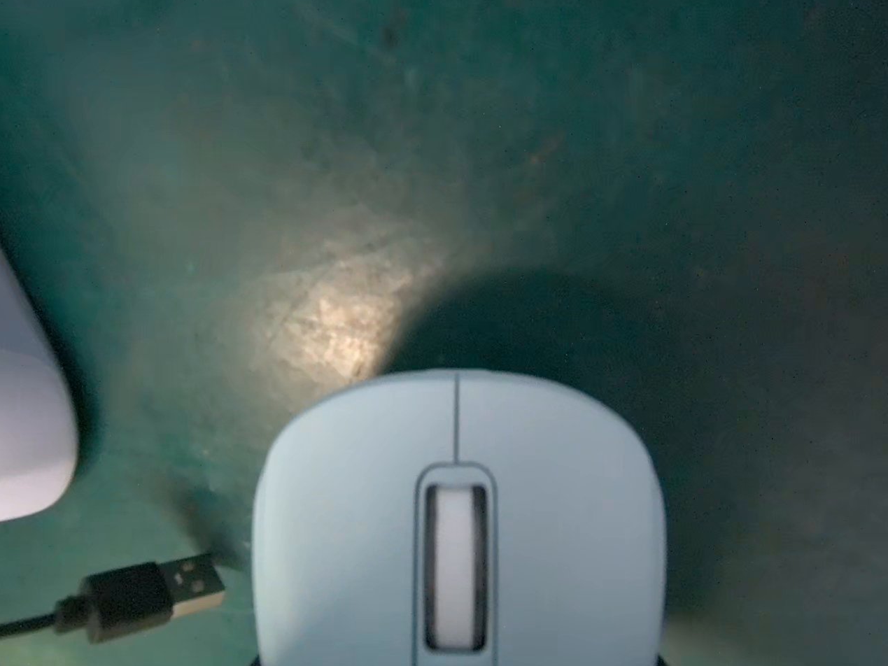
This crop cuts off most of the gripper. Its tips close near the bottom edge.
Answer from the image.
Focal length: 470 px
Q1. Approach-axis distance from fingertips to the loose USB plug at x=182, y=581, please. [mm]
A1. 11 mm from the fingertips.

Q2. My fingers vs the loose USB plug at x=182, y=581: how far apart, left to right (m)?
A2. Estimate: 0.062 m left.

